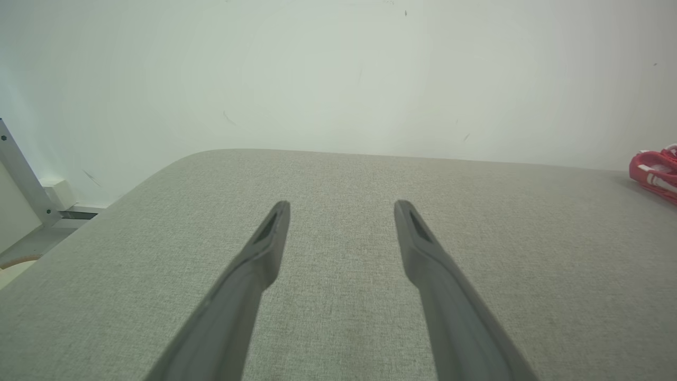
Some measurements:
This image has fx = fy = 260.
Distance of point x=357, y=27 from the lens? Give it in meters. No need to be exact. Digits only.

0.53

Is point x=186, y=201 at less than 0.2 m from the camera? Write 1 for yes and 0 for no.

0

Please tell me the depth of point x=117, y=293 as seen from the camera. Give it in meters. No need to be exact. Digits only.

0.22

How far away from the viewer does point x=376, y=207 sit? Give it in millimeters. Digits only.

315

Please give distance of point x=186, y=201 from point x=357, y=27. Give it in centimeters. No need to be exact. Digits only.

47

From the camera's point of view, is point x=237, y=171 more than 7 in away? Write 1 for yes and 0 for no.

1

